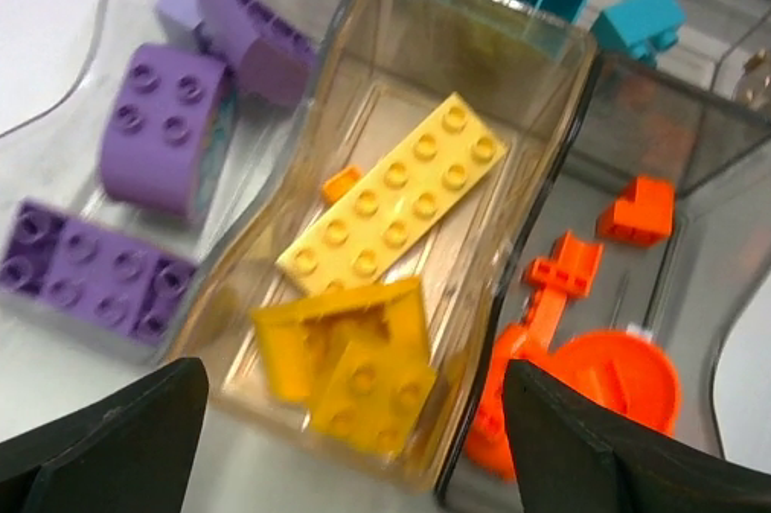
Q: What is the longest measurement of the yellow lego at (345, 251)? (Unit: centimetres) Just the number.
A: 9.4
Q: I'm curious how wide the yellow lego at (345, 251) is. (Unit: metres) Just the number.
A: 0.031
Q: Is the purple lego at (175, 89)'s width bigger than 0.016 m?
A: Yes
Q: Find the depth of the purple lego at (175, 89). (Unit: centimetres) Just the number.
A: 19.9
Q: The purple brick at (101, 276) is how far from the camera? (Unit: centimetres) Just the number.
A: 19.2
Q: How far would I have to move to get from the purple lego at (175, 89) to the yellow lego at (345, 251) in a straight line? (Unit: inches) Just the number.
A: 3.1
